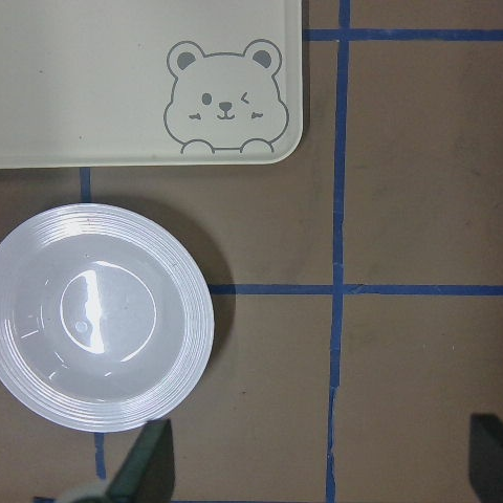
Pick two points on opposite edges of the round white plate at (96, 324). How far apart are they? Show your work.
Physical size ≈ 22.5 cm
Edge pixels: (95, 204), (95, 431)
Size in pixels = 431 - 204 = 227 px
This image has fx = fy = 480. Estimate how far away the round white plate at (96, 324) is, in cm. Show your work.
Depth = focal length × physical size / size in pixels = 480 × 22.5 / 227 = 47.6 cm
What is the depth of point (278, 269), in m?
0.48
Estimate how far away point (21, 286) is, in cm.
46.0
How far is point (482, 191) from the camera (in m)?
0.46
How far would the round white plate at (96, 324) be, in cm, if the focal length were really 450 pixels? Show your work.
Depth = focal length × physical size / size in pixels = 450 × 22.5 / 227 = 44.6 cm
